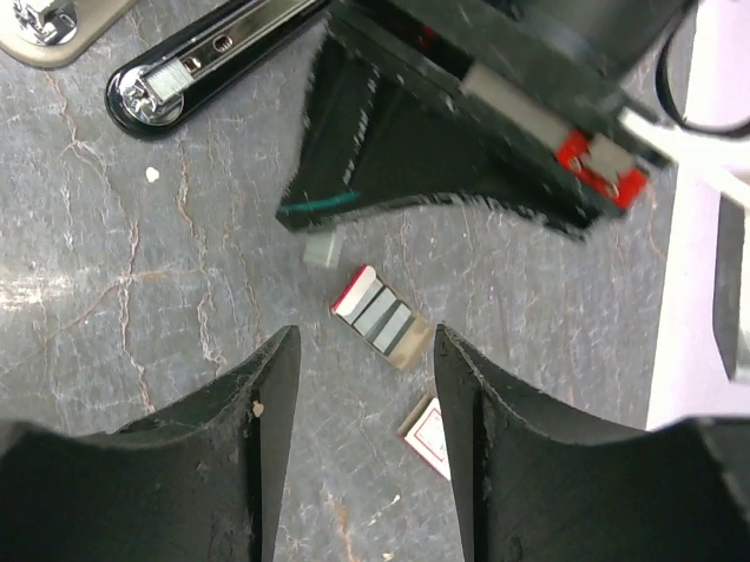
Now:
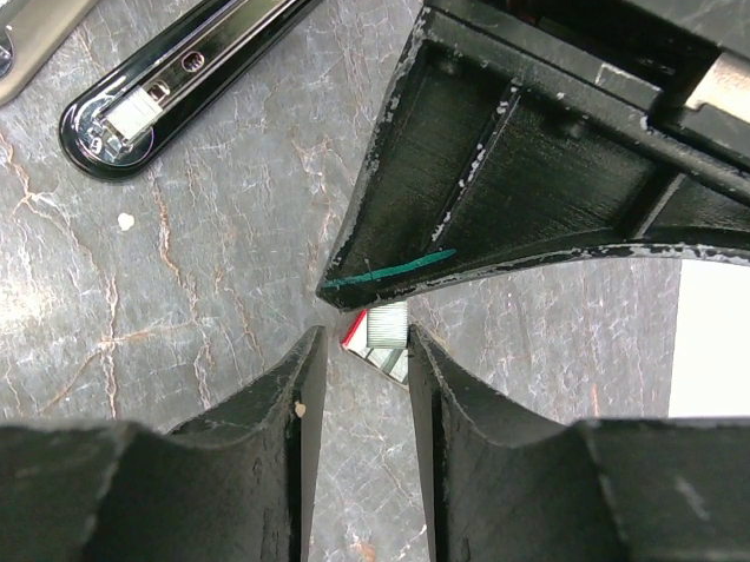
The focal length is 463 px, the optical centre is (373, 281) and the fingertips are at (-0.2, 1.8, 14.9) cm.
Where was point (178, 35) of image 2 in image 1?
[212, 22]
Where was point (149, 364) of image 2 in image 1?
[158, 302]
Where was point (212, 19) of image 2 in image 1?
[242, 10]
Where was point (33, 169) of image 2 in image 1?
[81, 120]
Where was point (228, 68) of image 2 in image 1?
[251, 53]
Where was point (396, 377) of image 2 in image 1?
[379, 347]
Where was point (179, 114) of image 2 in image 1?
[207, 88]
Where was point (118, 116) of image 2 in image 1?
[157, 80]
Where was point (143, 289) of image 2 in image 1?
[160, 235]
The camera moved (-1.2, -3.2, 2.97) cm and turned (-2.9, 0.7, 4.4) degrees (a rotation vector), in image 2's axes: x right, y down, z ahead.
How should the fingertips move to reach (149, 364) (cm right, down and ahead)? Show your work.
Same point in image 1: (158, 302)
Lens distortion: small
Without the rotation = (158, 302) rotated by (2.9, -0.7, -4.4) degrees = (153, 295)
Parallax in y = 295 - 364 = -69 px
Pixels from centre = 295 - 281 = 14 px
Depth = (focal length * move down - pixels from centre * move ahead) / parallax = (463 * (-3.2) - 14 * 2.97) / (-69) = (-1481.6 - 41.58) / (-69) = -1523.18 / (-69) = 22.1 cm
Right of the camera = (x - centre x) * depth / focal length = (149 - 373) * 22.1 / 463 = -10.7 cm
Down from the camera = (y - centre y) * depth / focal length = (364 - 281) * 22.1 / 463 = 4.0 cm
From the fingertips = (right, down, depth) - fingertips = (-10.7, 4.0, 22.1) - (-0.2, 1.8, 14.9) = (-10.5, 2.2, 7.2) cm
Between the fingers? no
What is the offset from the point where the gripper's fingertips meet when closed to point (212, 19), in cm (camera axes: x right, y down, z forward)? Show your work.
Same point in image 1: (242, 10)
Lens distortion: small
Without the rotation = (242, 10) rotated by (2.9, -0.7, -4.4) degrees = (210, -12)
Parallax in y = -12 - 19 = -31 px
Pixels from centre = -12 - 281 = -293 px
Depth = (focal length * move down - pixels from centre * move ahead) / parallax = (463 * (-3.2) - (-293) * 2.97) / (-31) = (-1481.6 - (-870.21)) / (-31) = -611.39 / (-31) = 19.7 cm
Right of the camera ≈ -6.9 cm
Down from the camera ≈ -11.3 cm
From the fingertips = (right, down, depth) - fingertips = (-6.9, -11.3, 19.7) - (-0.2, 1.8, 14.9) = (-6.7, -13.1, 4.8) cm
Between the fingers? no
